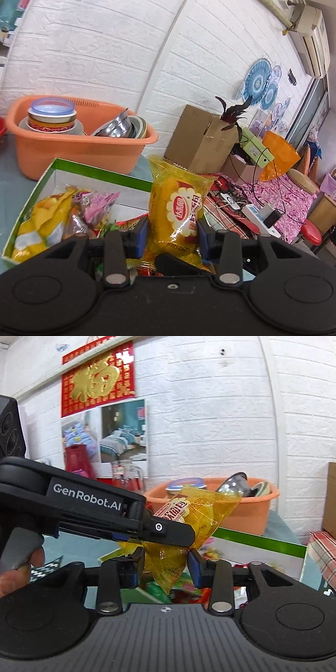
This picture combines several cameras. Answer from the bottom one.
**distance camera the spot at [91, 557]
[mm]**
423mm

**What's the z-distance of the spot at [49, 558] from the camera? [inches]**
16.3in

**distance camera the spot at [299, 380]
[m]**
0.445m

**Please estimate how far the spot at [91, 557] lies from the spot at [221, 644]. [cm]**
43.9cm

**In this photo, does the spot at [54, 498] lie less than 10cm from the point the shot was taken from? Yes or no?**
yes

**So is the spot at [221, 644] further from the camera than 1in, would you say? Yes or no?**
yes

